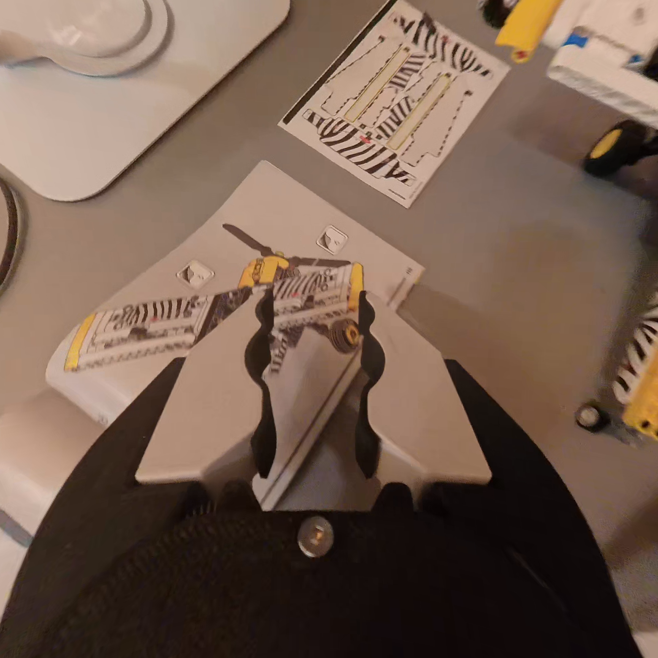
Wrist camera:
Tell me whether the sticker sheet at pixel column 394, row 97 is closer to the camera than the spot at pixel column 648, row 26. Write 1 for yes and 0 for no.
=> 0
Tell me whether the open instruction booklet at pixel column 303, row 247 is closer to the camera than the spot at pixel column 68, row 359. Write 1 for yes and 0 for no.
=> 0
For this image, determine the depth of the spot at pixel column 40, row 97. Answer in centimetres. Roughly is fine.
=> 19 centimetres
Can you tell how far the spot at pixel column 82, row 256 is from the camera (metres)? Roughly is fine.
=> 0.18 metres
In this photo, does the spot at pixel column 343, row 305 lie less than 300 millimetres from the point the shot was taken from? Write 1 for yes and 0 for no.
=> 1
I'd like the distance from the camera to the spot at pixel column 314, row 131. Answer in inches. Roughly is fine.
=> 8 inches
